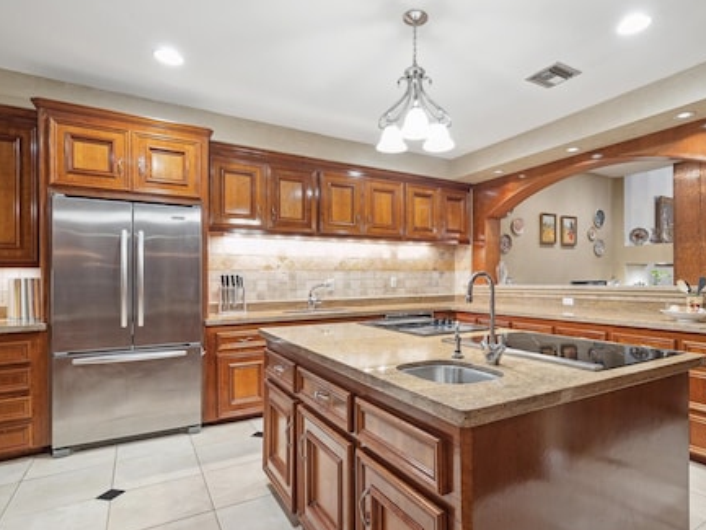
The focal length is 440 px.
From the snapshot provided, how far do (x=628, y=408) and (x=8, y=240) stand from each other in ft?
12.6

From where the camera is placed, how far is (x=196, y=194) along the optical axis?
3611 mm

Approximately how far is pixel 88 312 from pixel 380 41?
266cm

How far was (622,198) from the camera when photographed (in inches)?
287

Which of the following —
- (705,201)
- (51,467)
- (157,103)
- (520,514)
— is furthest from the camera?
(705,201)

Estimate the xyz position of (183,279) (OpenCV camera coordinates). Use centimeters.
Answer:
(-128, 13, 349)

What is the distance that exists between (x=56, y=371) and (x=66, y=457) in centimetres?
59

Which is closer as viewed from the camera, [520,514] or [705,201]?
[520,514]

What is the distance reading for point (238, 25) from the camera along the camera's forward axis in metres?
2.70

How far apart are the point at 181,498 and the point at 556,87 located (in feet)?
12.2

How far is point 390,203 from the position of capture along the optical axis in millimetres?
4843

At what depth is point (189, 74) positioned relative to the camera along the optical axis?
3320 mm

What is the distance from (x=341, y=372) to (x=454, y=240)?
13.2 feet

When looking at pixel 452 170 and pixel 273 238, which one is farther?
pixel 452 170

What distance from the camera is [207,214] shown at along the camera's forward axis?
374 cm

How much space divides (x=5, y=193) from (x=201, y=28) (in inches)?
72.0

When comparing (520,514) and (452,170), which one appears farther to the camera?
(452,170)

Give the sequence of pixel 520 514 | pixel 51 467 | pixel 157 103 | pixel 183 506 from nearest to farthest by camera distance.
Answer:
pixel 520 514 < pixel 183 506 < pixel 51 467 < pixel 157 103

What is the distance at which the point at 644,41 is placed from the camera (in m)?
2.66

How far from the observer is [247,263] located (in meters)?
4.33

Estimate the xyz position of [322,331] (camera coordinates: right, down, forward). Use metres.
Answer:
(-0.16, 0.38, 2.44)

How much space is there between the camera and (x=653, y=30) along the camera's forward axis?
253 cm

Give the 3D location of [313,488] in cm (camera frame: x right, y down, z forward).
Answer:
(-16, 96, 183)
